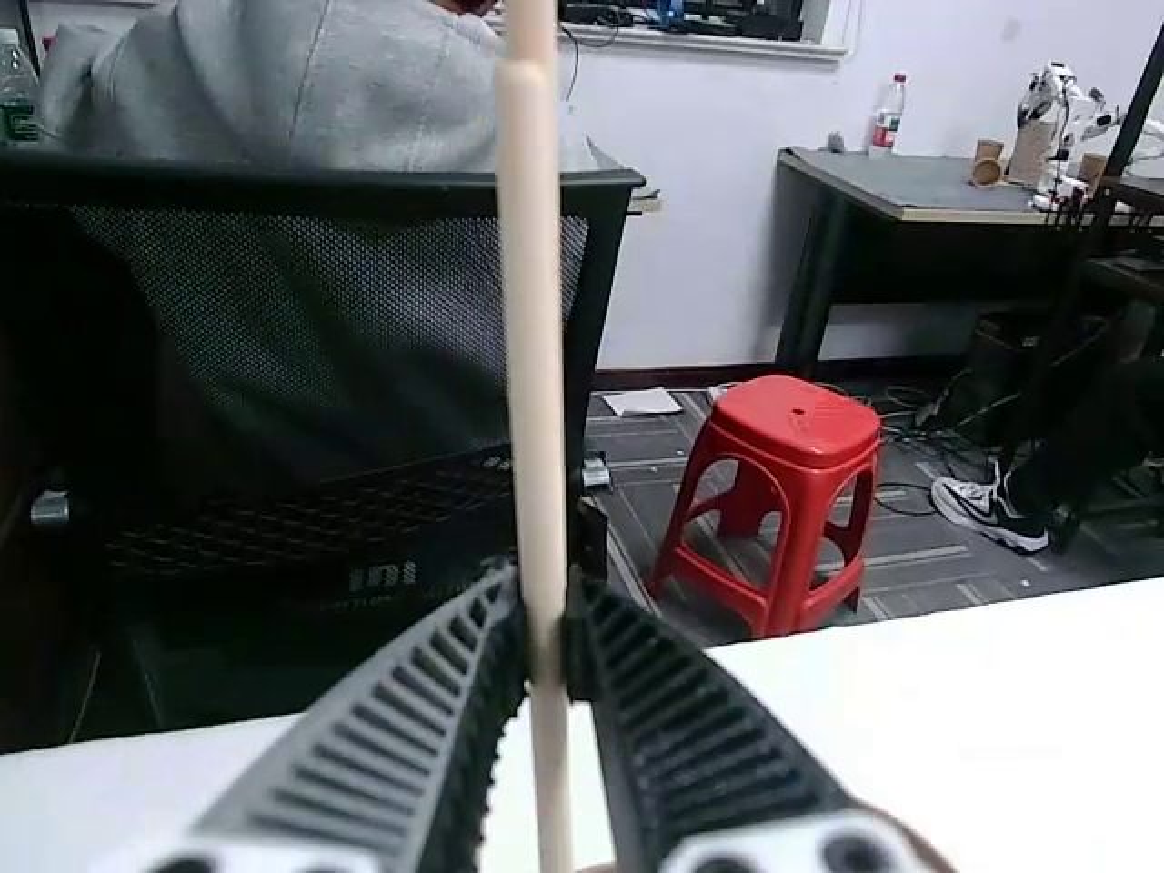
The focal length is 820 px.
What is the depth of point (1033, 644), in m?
0.502
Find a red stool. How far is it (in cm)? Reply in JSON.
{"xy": [782, 428], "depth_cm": 142.0}
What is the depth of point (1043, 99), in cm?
199.2
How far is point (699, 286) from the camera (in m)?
2.404
